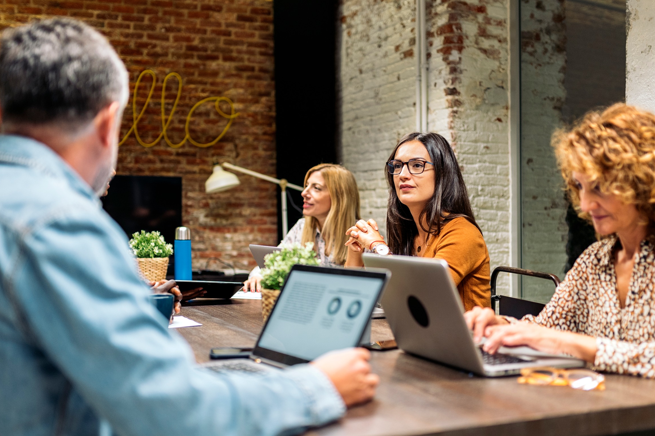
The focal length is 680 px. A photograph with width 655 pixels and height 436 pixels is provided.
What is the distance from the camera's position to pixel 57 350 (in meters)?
0.78

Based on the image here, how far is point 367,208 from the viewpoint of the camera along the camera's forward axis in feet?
17.4

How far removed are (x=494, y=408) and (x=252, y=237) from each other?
4906mm

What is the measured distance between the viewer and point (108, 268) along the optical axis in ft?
2.63

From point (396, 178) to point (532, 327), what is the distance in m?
1.34

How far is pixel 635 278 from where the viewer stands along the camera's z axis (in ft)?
4.82

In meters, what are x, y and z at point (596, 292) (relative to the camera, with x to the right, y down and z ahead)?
(0.64, 0.18, 1.60)

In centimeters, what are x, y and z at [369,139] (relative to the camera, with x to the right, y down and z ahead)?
(33, -62, 535)

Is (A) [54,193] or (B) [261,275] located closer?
(A) [54,193]

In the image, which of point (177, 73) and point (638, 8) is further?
point (177, 73)

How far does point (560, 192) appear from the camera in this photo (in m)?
4.33

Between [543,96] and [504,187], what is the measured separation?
0.64 m

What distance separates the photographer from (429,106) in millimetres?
4642

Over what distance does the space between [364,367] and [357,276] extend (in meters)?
0.23

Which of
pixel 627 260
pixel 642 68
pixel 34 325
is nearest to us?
pixel 34 325

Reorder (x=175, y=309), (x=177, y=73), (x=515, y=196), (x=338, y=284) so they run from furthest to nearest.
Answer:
(x=177, y=73) > (x=515, y=196) > (x=175, y=309) > (x=338, y=284)

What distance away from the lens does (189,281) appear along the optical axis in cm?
247

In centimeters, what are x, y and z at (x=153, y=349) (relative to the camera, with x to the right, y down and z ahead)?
(-21, 16, 79)

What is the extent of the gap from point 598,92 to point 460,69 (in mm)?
886

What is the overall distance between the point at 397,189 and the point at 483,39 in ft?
7.38

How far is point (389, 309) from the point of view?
150 cm

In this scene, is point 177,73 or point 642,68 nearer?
point 642,68

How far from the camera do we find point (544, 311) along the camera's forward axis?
171cm
